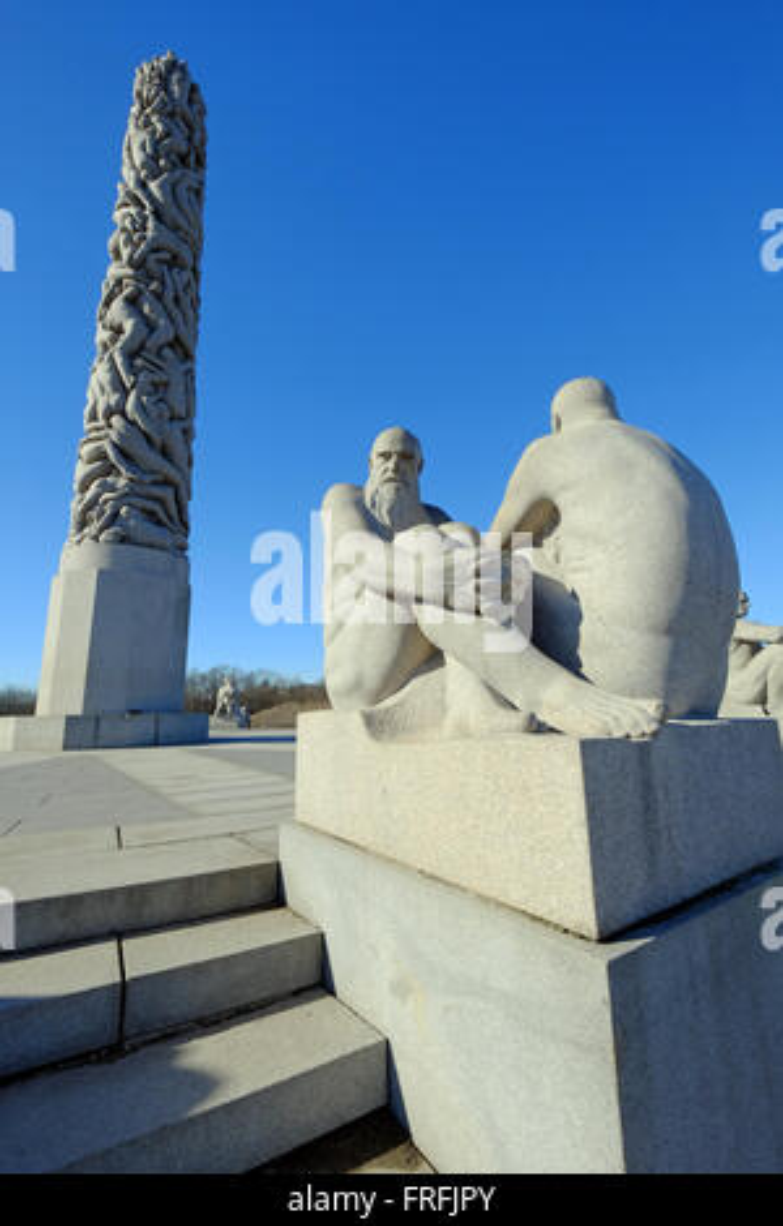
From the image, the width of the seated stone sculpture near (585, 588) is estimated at 170 cm.
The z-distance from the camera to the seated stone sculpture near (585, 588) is 265 cm.
